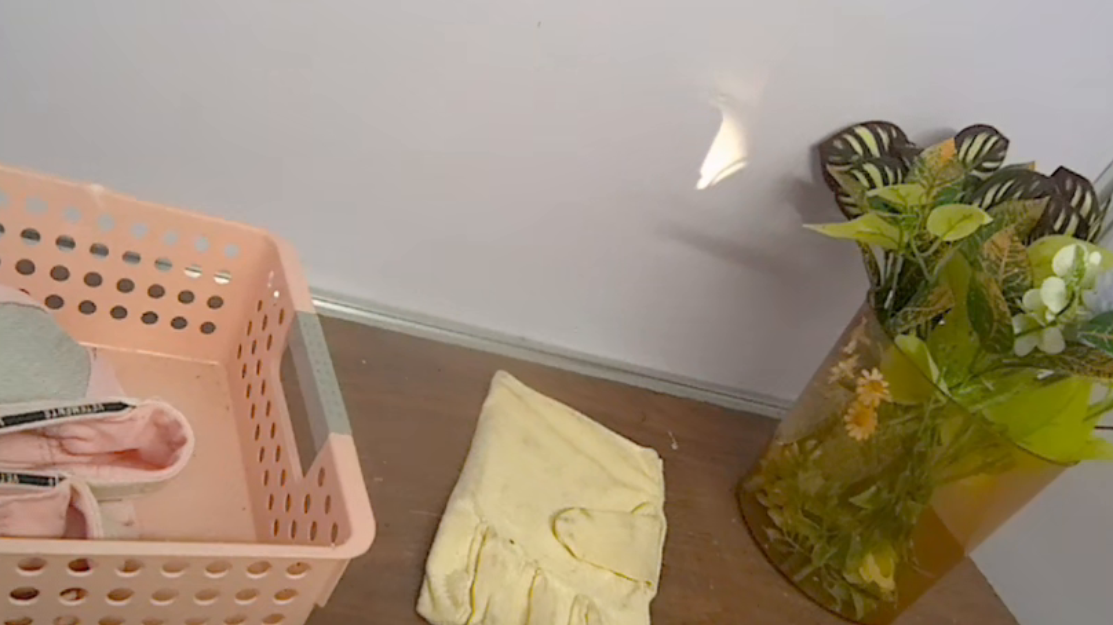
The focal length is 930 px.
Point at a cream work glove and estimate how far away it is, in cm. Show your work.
Pixel: (547, 548)
Endpoints: (442, 520), (650, 596)
Size in the image = sqrt((650 - 442)^2 + (596 - 520)^2) = 221 px
Physical size: about 13.1 cm
Distance from the camera = focal length * physical size / size in the image = 930 * 13.1 / 221 = 55.1 cm
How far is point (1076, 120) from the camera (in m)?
0.72
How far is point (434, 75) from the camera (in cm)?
56.1
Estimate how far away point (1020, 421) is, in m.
0.55
